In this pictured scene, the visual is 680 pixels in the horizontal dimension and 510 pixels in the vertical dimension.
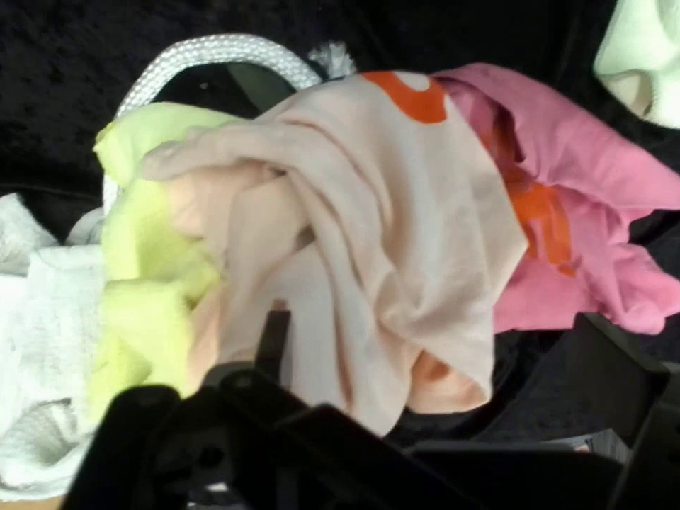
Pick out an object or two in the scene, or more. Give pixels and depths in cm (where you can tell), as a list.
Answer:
- pink cloth [595, 185]: 34.5 cm
- crumpled peach cloth [368, 234]
- rope [212, 49]
- white cloth [15, 340]: 30.9 cm

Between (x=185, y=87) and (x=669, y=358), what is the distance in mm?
431

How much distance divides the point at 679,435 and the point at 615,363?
46mm

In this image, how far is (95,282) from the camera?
1.026ft

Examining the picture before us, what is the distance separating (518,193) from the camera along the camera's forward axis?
1.065 ft

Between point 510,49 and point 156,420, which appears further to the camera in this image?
point 510,49

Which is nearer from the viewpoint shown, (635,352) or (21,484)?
(635,352)

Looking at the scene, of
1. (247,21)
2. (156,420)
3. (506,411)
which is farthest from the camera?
(506,411)

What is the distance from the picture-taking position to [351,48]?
0.342 meters

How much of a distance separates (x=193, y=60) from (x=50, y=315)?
17.3 cm

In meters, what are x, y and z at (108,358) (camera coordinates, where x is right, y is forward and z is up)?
(-0.132, 0.296, -0.059)

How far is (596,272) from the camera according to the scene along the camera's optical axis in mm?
331

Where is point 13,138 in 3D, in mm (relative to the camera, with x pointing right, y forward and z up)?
(-216, 342, 77)

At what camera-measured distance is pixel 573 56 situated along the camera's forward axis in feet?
1.166

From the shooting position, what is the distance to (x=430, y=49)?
34.7 centimetres

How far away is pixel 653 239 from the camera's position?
0.400 metres

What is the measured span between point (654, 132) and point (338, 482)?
391 mm

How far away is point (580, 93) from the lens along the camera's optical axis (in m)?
0.363
